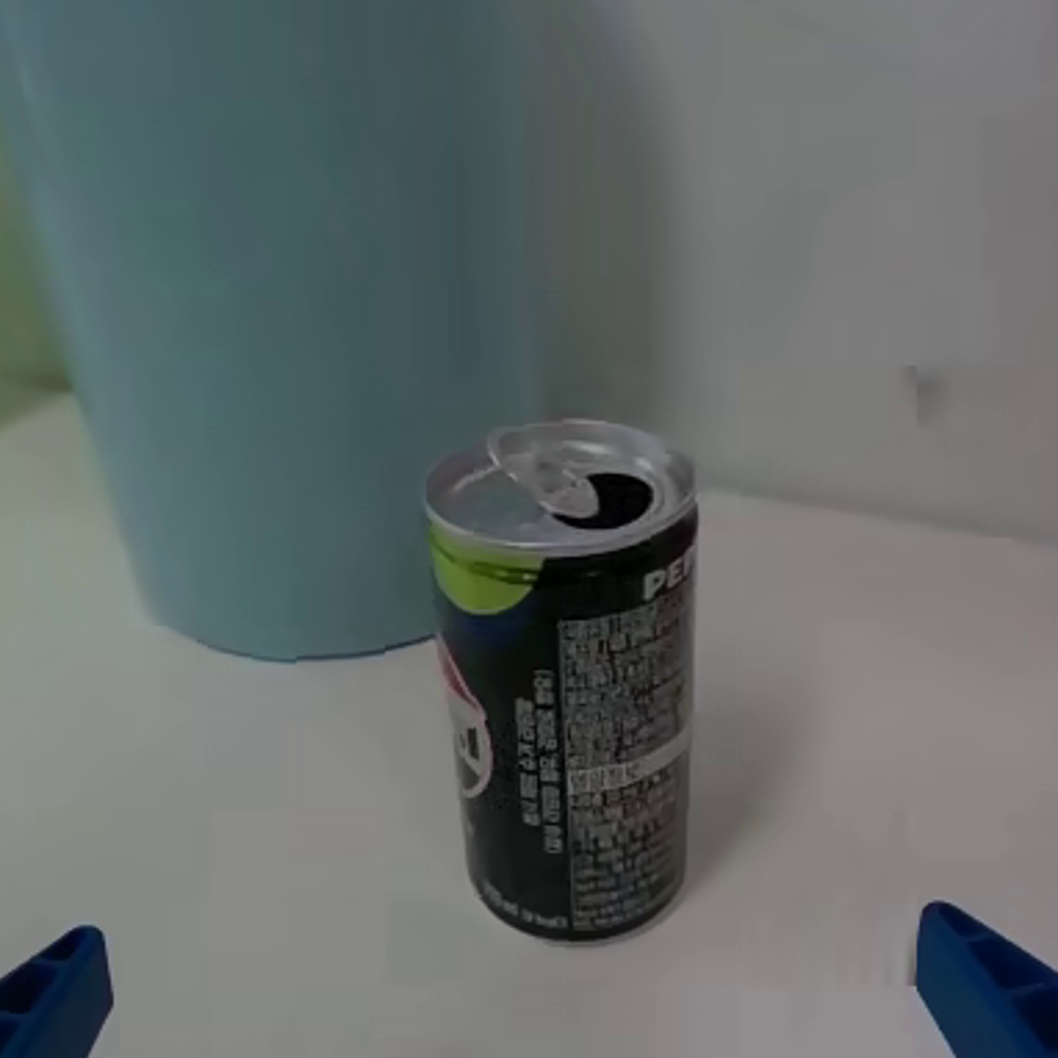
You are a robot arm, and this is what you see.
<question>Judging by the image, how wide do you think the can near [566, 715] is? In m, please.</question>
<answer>0.049 m.</answer>
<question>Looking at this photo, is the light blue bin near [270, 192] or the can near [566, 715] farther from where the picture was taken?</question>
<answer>The light blue bin.</answer>
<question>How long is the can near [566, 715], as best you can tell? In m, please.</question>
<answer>0.111 m.</answer>
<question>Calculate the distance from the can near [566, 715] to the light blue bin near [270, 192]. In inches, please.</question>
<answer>6.0 in.</answer>
